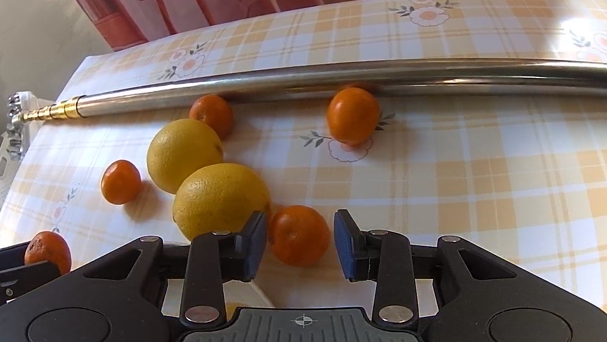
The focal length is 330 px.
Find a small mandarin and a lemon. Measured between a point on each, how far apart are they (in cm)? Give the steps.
Small mandarin: at (300, 240), depth ~ 17.3 cm
Lemon: at (220, 201), depth ~ 18.0 cm
Difference across the image ~ 4.9 cm
Depth difference = 18.0 - 17.3 = 0.7 cm
Total distance = sqrt(difference across the image**2 + depth difference**2) = sqrt(4.9**2 + 0.7**2) = 4.9 cm
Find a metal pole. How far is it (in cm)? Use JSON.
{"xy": [359, 79], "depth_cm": 23.1}
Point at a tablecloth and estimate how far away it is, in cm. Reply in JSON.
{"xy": [491, 185], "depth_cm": 17.9}
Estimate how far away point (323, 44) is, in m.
0.31
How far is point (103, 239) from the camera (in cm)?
25.0
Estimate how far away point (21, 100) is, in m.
0.50
